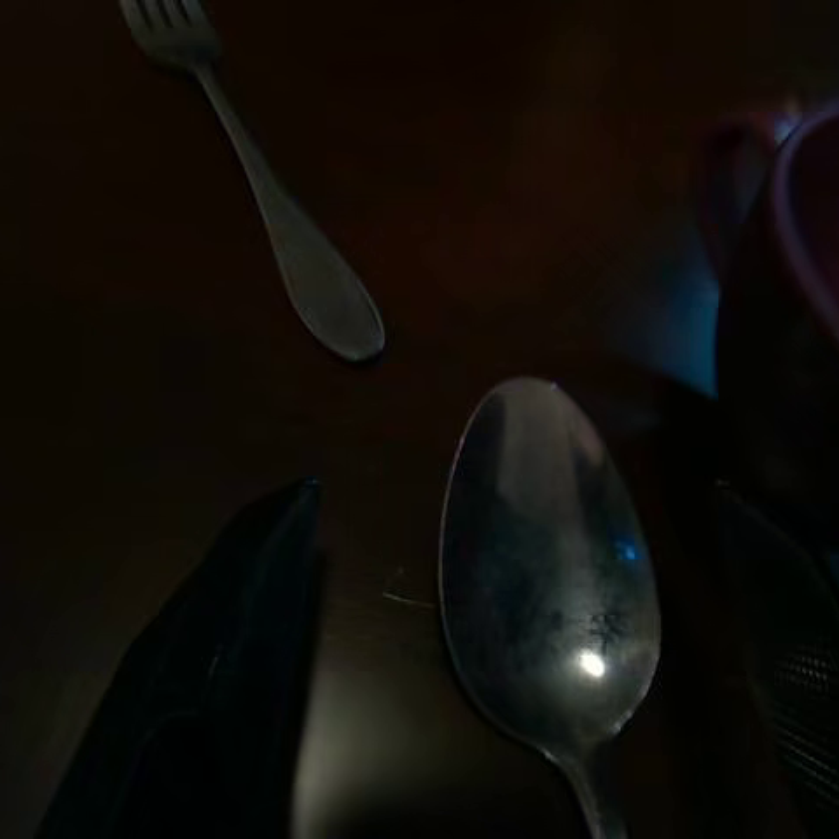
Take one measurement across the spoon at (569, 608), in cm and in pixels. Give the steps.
Real size ~ 4.1 cm
Edge pixels: (441, 608), (659, 608)
Size in pixels = 659 - 441 = 218 px
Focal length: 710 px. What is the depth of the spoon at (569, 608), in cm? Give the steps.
Distance = focal length * real size / size in pixels = 710 * 4.1 / 218 = 13.4 cm
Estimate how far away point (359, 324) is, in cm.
15.9
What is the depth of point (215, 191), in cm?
17.5
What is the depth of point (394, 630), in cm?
13.0
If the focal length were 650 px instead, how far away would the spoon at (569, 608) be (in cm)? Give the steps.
Distance = focal length * real size / size in pixels = 650 * 4.1 / 218 = 12.2 cm
